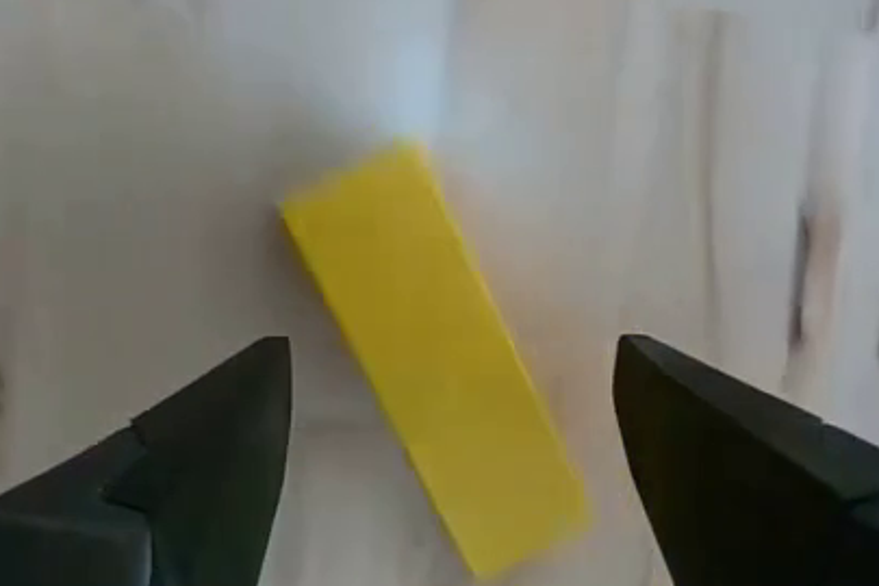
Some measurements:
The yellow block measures 2.3 centimetres across.
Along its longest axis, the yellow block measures 7.3 centimetres.
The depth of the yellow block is 11.2 centimetres.
